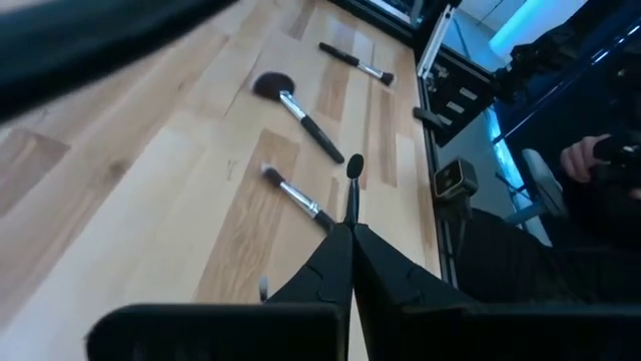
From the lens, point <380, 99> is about 51.6cm away.
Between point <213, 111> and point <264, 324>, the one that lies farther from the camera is point <213, 111>.
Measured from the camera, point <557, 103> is 235.3cm away.
